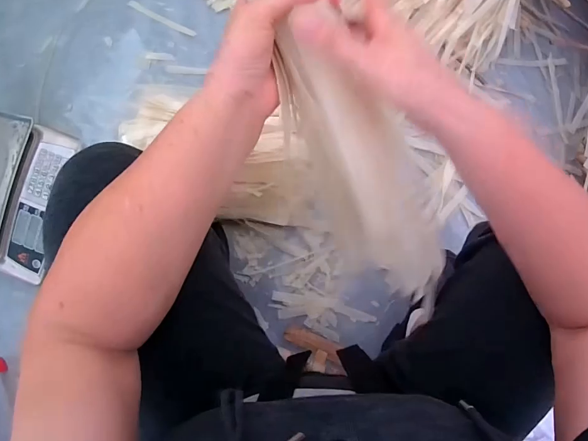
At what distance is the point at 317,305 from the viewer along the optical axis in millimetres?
735

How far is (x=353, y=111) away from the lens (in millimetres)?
269

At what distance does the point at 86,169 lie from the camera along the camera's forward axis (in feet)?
0.970

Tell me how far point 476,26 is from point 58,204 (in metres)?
0.875

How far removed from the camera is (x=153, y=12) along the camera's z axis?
83.7 cm

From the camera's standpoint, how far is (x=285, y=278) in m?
0.733

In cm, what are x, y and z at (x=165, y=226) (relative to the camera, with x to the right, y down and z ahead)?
(-8.1, 0.5, 23.4)

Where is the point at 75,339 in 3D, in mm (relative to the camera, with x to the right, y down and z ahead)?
(-136, 75, 203)

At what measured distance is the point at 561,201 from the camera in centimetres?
20.8

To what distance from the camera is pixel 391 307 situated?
722 mm

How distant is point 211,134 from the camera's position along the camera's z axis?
246 mm

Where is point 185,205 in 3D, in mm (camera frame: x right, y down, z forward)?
(-69, -9, 239)

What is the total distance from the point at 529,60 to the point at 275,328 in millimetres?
909

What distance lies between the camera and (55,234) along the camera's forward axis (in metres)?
0.277
